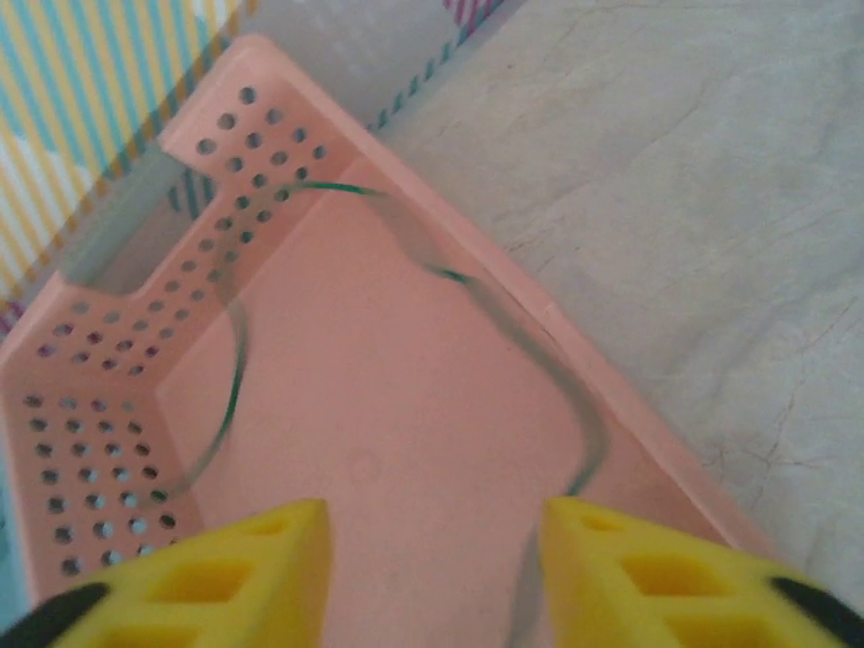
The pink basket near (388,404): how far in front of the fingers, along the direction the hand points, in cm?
It's 12.9 centimeters.
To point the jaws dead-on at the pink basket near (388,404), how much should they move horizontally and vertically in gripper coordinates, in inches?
Move 0.7 inches to the left and 2.5 inches down.
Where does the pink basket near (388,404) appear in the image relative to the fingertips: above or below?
In the image, the pink basket near (388,404) is above the fingertips.
